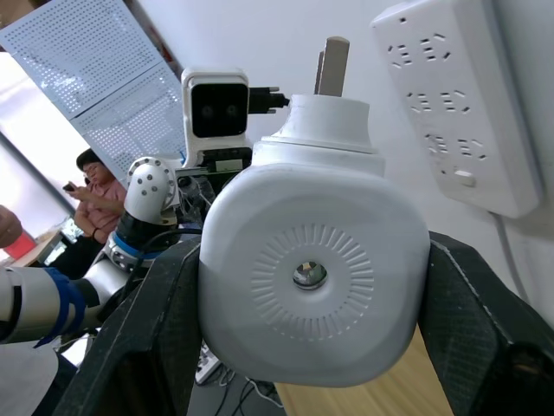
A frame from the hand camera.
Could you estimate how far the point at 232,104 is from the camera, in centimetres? 25.0
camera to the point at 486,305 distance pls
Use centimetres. 6.1
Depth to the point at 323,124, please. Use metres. 0.084
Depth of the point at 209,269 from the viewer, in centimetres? 8.2
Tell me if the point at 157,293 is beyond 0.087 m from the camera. No.
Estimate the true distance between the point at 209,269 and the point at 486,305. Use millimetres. 58
